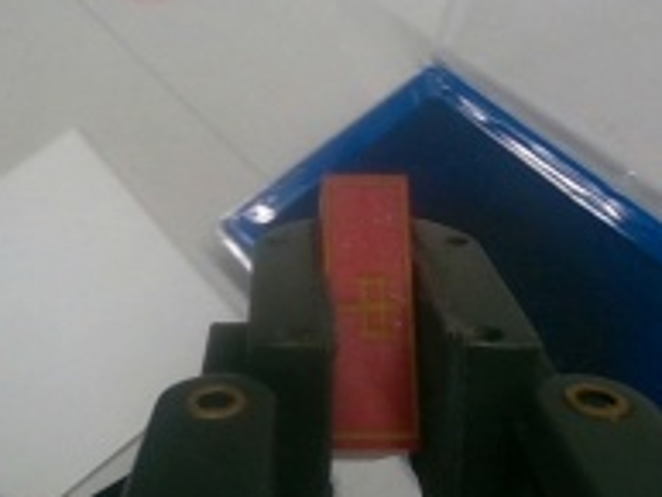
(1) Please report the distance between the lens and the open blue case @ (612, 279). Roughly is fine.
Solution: 19 centimeters.
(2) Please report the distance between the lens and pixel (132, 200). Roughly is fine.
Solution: 23 centimeters.
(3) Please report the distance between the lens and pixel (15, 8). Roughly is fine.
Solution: 29 centimeters.
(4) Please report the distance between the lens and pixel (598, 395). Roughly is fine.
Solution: 7 centimeters.
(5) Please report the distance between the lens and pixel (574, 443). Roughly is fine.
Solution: 7 centimeters.
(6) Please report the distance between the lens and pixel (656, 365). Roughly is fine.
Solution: 17 centimeters.
